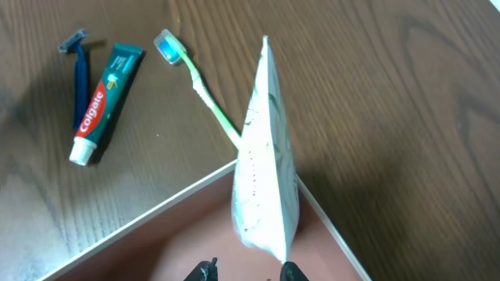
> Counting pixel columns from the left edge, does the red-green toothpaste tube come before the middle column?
Yes
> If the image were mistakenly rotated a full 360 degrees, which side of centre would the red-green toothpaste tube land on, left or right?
Left
